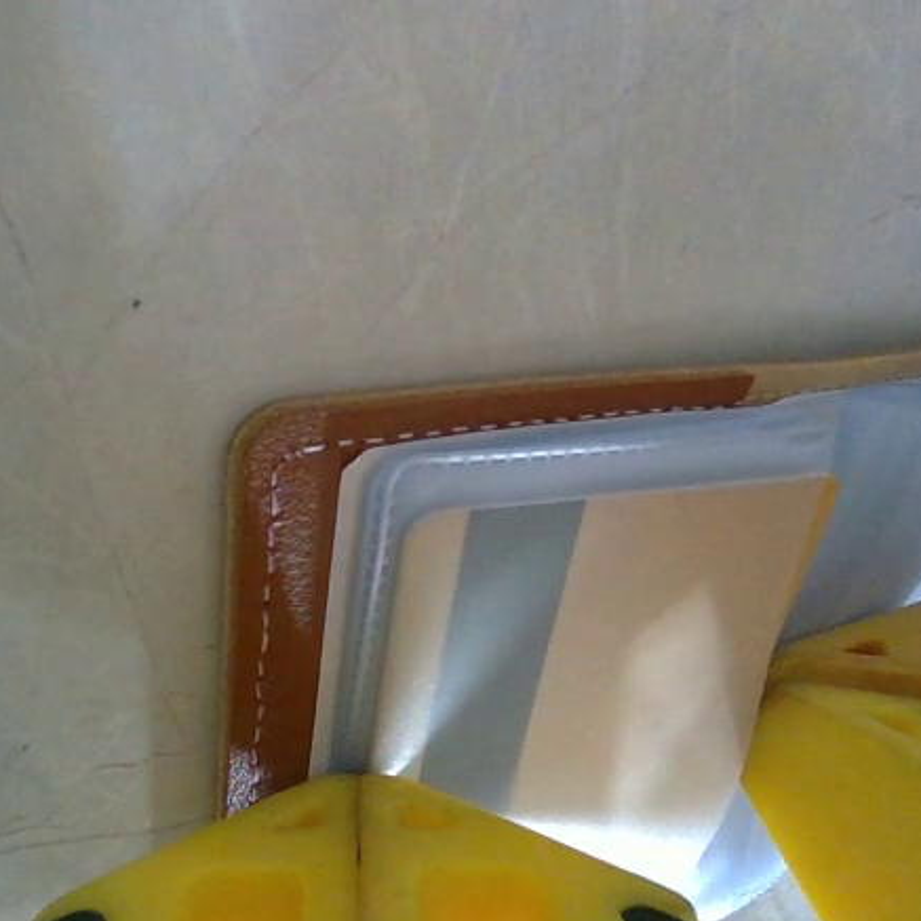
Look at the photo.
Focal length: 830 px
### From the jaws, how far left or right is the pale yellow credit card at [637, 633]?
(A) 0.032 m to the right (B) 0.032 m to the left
A

